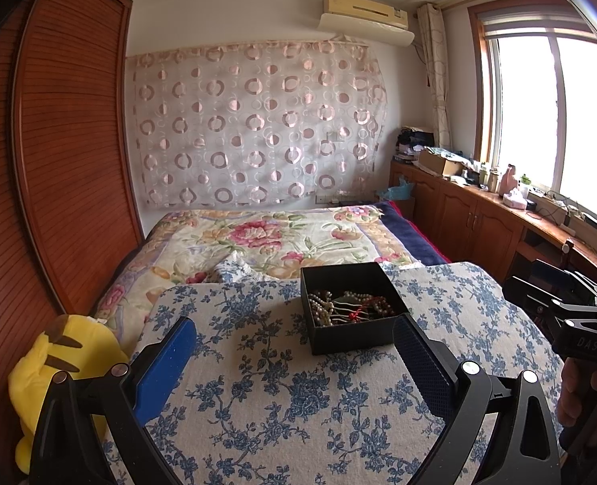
Quick one: the black open box at pixel column 350, row 307 nearer the lens than the floral quilt at pixel column 280, row 240?
Answer:
Yes
I want to know how far the blue-flowered cloth at pixel column 288, row 407 is from the camera. Report lengths in m.
Answer:
About 0.23 metres
What's the depth of the point at column 409, row 225 in this frame? Report lengths in m.
Answer:
About 1.33 metres
Work out how far the point at column 174, row 408 is from the camera's viewpoint. Report lengths in m.
Answer:
About 0.21 metres
Give the depth of the point at column 141, row 230 relative to the camera. Report lengths in m.
Answer:
About 1.21 metres
Depth estimate for the point at column 470, row 190, please. Report lengths in m.
Answer:
About 1.32 metres
Find the depth of the point at column 295, row 221. Report lengths in m.
Answer:
About 1.40 metres
Could you tell me how far apart the black open box at pixel column 350, row 307 and the point at column 141, row 230 really are? Report lengths in m.
Answer:
About 1.32 metres
